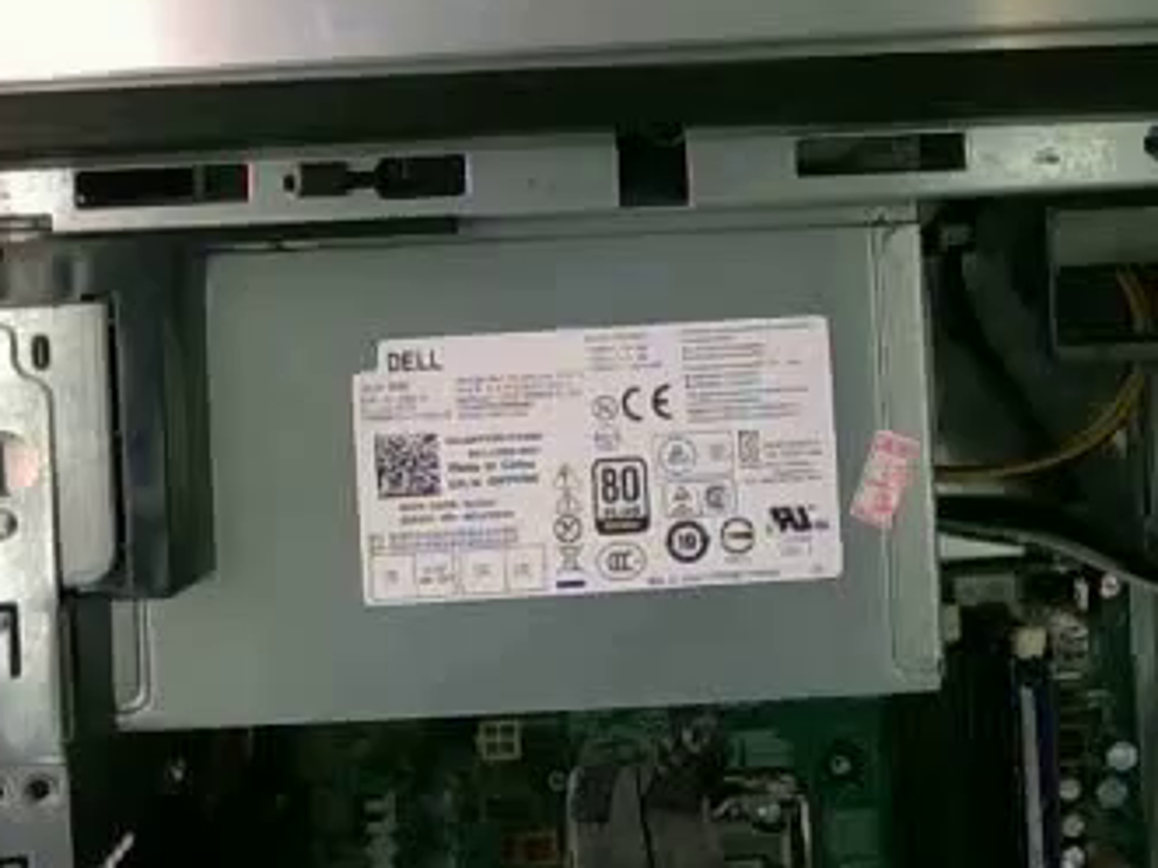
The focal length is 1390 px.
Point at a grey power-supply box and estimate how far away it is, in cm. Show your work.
Position in the image: (582, 579)
Edges: (209, 481), (919, 448)
Size in the image = sqrt((919 - 209)**2 + (481 - 448)**2) = 711 px
Real size ~ 11.4 cm
Distance = focal length * real size / size in the image = 1390 * 11.4 / 711 = 22.3 cm
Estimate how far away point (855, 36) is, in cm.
38.3
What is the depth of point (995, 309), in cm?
37.5
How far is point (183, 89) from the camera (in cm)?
21.2
